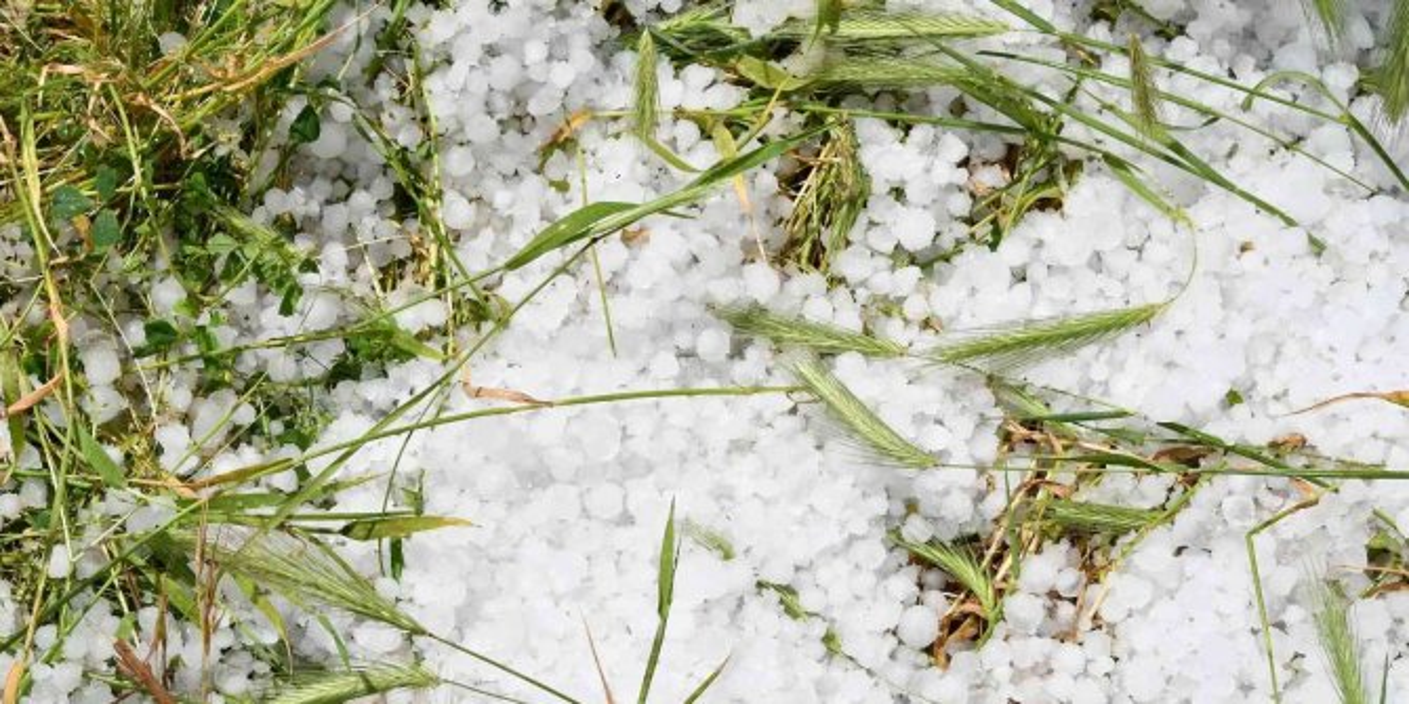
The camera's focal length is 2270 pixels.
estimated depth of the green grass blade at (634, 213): 78.3 cm
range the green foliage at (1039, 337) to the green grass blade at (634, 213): 15.8 cm
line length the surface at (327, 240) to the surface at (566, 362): 10.9 cm
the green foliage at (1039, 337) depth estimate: 82.5 cm
